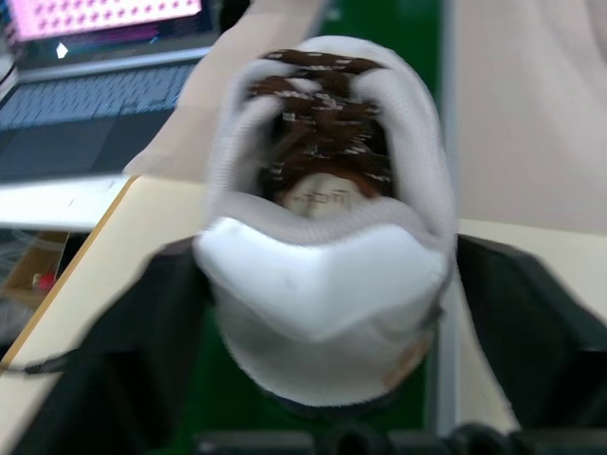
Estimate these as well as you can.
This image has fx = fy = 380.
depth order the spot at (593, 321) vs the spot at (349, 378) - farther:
the spot at (349, 378)
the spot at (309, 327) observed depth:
7.2 centimetres
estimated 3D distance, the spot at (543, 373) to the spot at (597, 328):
1.3 centimetres
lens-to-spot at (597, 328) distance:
6.3 centimetres
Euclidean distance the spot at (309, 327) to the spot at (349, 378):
2.8 centimetres
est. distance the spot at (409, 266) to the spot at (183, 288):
4.4 centimetres
